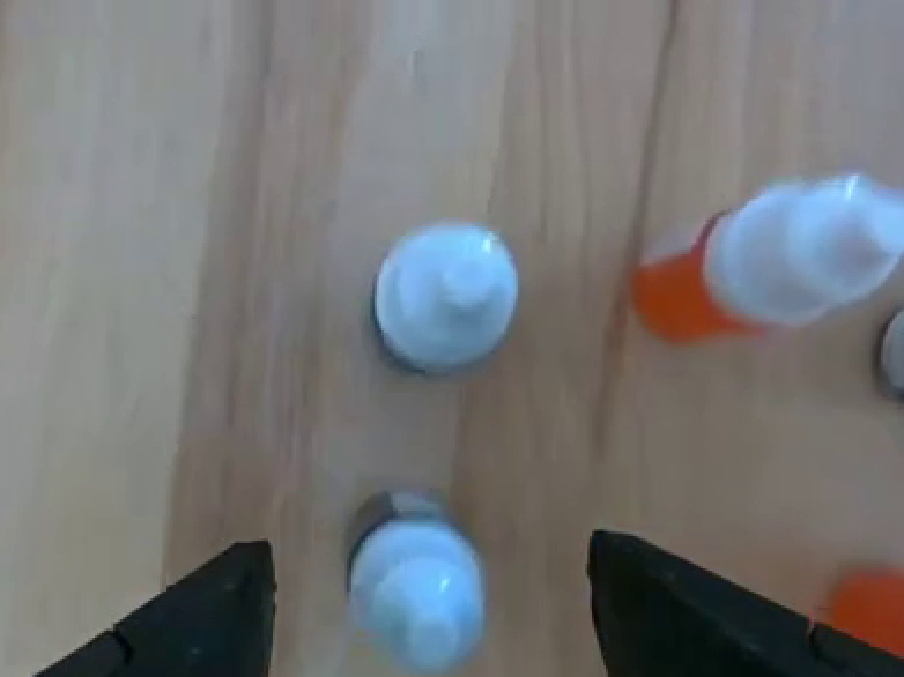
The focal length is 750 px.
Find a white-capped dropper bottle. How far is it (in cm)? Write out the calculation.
Location: (784, 257)
Opposite edges: (753, 199), (807, 322)
Span in pixels = √((807 - 753)² + (322 - 199)²) = 134 px
Actual span ≈ 1.7 cm
Distance = focal length × actual span / span in pixels = 750 × 1.7 / 134 = 9.5 cm
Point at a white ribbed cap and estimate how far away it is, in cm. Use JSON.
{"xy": [447, 278], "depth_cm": 8.3}
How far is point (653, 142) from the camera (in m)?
0.121
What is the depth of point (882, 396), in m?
0.125
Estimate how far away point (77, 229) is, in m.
0.119
